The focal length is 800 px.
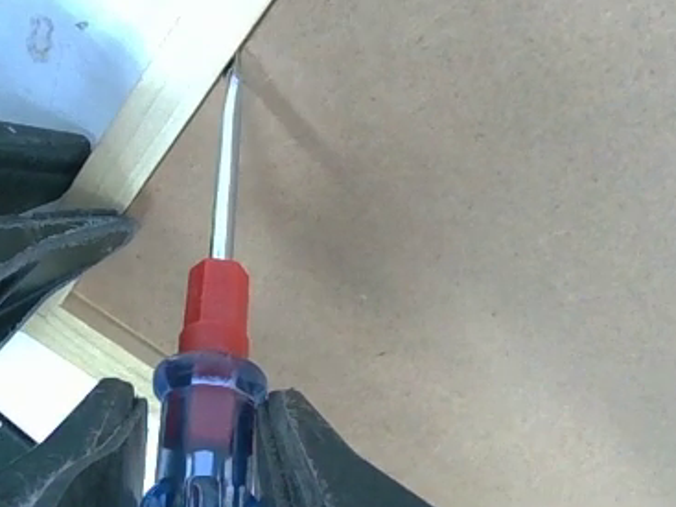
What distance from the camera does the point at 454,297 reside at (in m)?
0.23

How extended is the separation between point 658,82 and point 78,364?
170 mm

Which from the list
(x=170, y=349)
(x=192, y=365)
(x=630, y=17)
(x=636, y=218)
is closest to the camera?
(x=192, y=365)

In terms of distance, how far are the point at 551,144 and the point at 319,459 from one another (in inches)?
5.10

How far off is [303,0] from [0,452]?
0.18m

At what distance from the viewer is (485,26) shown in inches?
7.62

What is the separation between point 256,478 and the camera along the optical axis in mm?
119

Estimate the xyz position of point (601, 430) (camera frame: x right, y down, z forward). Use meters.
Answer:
(0.075, 0.052, 0.243)

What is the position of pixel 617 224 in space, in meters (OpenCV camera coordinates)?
(0.069, -0.007, 0.215)

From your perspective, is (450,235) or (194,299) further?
(450,235)

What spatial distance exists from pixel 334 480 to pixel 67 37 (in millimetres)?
150

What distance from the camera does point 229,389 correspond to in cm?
13.4

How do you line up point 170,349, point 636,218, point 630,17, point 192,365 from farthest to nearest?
point 170,349, point 636,218, point 630,17, point 192,365

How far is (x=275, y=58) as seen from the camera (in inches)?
7.80

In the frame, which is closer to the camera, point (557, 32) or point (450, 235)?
point (557, 32)

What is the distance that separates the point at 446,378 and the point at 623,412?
51 mm

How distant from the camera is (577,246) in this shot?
0.713 ft

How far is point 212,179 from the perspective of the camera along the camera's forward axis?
211 mm

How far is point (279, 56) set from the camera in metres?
0.20

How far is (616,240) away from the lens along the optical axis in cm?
21.7

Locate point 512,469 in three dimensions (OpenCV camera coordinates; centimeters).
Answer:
(5.2, 6.6, 25.0)

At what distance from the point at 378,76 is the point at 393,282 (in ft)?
0.18
